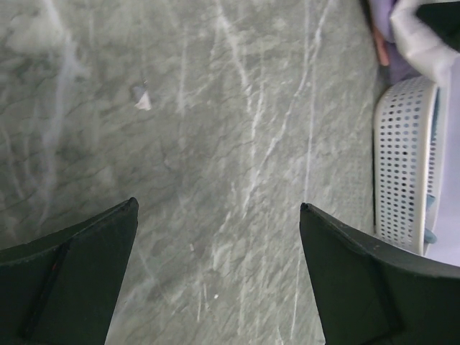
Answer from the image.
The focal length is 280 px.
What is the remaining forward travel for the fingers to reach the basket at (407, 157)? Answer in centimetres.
23.1
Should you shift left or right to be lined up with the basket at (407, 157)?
right
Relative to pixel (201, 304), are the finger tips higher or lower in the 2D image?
higher
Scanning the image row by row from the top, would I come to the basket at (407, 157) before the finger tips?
yes
